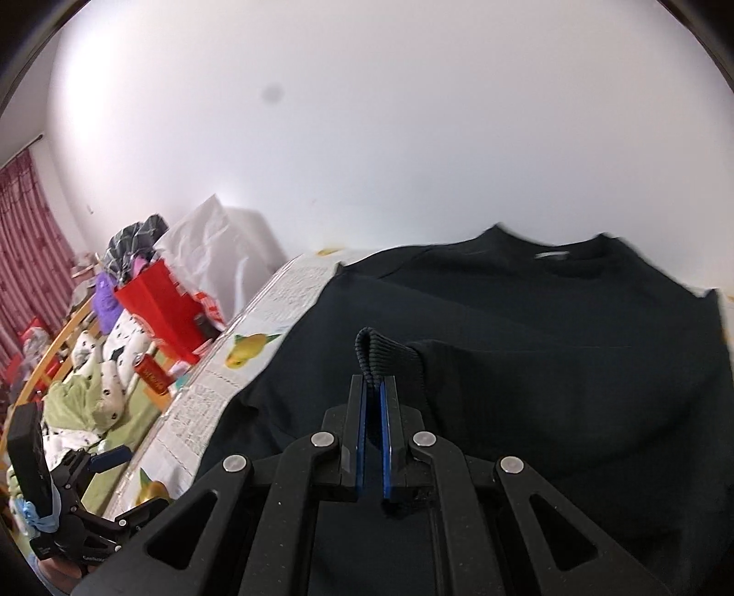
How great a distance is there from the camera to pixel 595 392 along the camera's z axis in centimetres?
18.3

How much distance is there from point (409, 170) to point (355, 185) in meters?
0.090

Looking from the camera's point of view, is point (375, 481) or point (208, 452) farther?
point (208, 452)

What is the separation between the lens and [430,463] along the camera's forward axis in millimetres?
68

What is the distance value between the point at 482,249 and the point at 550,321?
5.15 inches

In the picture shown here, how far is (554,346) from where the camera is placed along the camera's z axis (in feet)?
0.746

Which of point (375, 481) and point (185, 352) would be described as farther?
point (185, 352)

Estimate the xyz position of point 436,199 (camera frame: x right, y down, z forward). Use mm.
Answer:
(89, -155, 369)

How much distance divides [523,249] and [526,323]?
0.125 meters

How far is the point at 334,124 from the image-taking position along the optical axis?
0.343 m

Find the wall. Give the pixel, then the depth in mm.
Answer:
[547, 168], 273 mm

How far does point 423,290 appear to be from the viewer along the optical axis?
327mm

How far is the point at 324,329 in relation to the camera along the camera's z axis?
30.5cm

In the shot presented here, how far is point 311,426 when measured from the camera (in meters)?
0.226

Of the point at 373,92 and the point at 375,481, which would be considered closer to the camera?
the point at 375,481

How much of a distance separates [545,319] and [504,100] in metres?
0.263

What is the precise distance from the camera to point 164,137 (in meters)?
0.456

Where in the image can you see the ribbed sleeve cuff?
(381, 349)

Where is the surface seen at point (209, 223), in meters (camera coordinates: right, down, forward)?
(-0.315, -0.166, 0.456)
